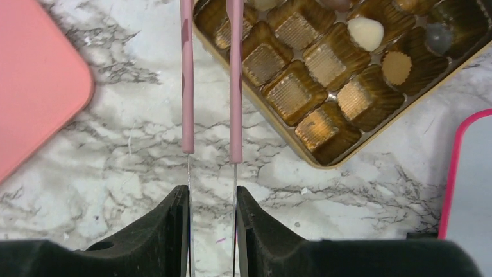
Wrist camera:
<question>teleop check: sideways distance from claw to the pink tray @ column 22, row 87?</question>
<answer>Roughly 8.6 in left.</answer>
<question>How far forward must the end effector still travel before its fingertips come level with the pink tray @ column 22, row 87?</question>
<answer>Close to 6.9 in.</answer>
